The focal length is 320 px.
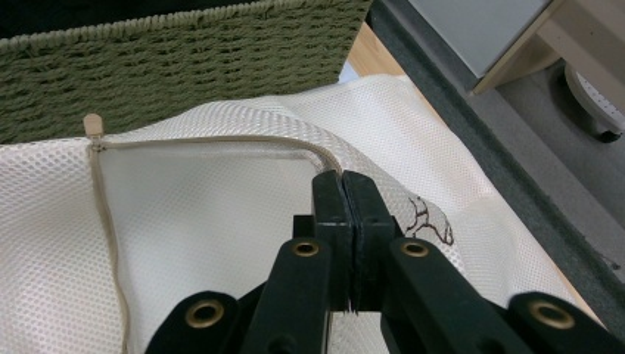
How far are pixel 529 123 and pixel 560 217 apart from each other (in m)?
0.443

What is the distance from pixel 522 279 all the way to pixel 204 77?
1.144 feet

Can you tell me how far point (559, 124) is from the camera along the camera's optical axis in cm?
143.8

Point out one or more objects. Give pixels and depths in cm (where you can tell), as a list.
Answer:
- mesh bag (207,244)
- basket (184,67): 25.7 cm

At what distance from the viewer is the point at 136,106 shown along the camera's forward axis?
0.870 ft

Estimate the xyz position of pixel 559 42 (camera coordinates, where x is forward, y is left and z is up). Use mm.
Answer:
(1094, -852, 463)

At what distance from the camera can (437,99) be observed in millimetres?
1356

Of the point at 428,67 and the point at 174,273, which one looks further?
the point at 428,67

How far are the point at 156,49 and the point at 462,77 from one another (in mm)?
1449

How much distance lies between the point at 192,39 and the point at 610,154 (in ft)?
6.025

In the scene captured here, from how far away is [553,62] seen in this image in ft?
5.278

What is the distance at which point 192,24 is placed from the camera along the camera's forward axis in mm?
229

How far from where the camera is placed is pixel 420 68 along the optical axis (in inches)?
56.18

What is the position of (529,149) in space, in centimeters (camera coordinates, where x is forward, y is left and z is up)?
(132.7, -90.9, 11.2)

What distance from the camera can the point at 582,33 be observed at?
103.4cm

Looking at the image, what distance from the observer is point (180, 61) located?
25.1 cm

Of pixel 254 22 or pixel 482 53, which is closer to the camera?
pixel 254 22

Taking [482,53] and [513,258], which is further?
[482,53]
